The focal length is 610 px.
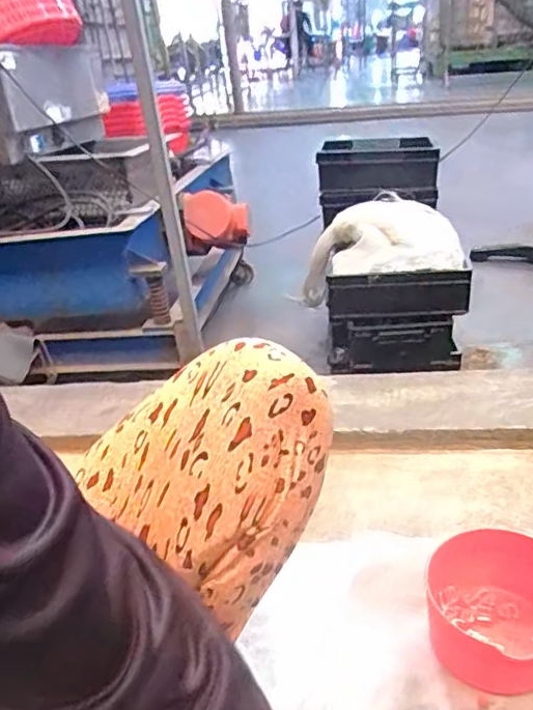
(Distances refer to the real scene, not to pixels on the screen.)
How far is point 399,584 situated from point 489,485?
444 millimetres

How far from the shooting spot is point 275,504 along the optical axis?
1.254 ft

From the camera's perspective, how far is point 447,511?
966 millimetres

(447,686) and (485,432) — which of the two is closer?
(447,686)

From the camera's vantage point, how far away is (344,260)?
1463 mm

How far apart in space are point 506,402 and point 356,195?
792 millimetres

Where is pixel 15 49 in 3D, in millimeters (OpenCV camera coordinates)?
(-531, -648, 1391)

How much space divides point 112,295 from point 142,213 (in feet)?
0.707

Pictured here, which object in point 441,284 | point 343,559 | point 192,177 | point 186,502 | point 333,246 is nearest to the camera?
point 186,502

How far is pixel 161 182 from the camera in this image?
147.3cm

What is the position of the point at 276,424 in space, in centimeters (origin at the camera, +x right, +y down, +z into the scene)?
(0.7, 4.4, 38.8)

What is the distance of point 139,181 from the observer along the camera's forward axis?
59.19 inches

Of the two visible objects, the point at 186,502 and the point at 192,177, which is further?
the point at 192,177

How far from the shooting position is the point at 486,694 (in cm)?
55.2

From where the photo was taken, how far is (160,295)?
1.518 meters

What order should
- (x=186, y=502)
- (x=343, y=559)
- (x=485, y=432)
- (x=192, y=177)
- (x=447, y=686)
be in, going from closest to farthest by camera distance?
(x=186, y=502), (x=447, y=686), (x=343, y=559), (x=485, y=432), (x=192, y=177)

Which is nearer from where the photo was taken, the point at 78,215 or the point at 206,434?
the point at 206,434

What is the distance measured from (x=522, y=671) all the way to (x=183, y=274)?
1187 mm

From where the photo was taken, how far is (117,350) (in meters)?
1.586

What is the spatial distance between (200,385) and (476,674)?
39.3cm

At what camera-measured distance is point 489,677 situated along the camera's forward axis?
53.4cm

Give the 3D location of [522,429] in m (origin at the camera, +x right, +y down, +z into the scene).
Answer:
(0.463, 0.135, 1.069)

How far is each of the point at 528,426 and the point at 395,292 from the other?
484 mm
